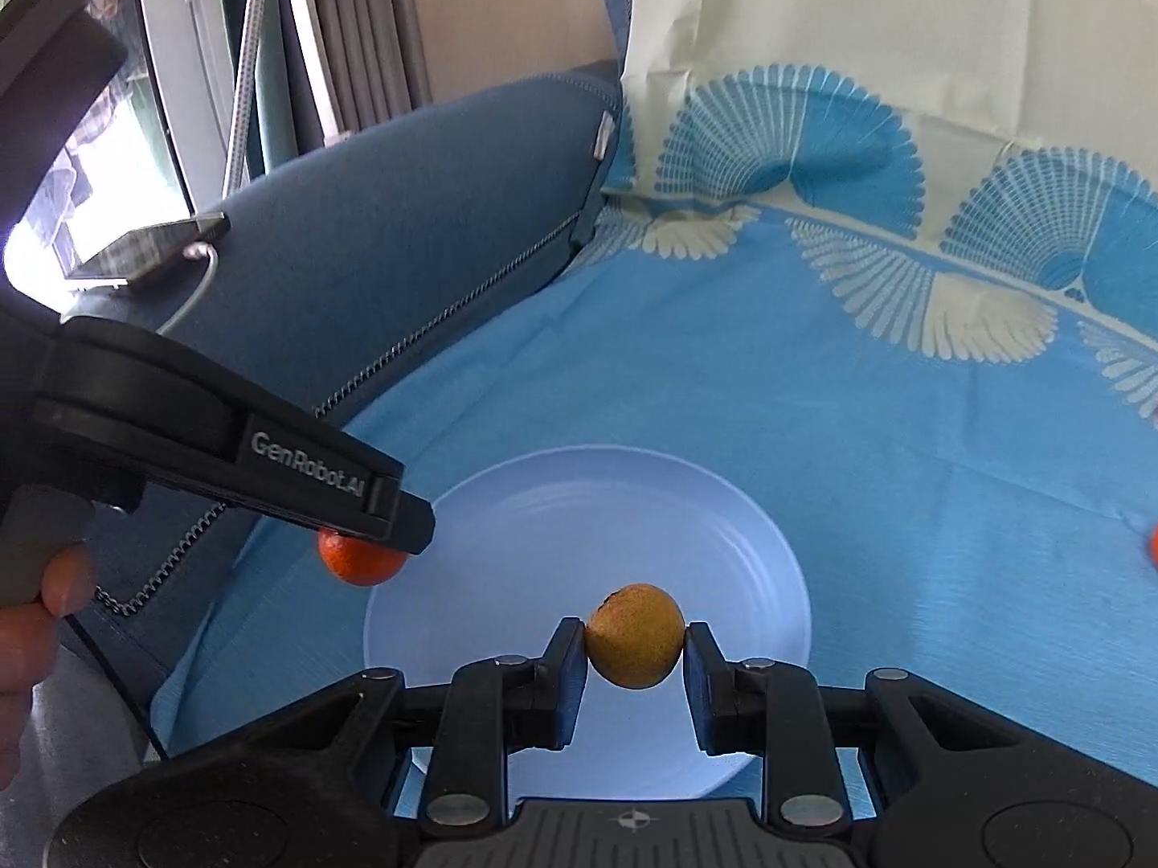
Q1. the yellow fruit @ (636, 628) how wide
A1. Close to 2.3 centimetres.

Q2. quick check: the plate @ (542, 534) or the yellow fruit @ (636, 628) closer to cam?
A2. The nearer one is the yellow fruit.

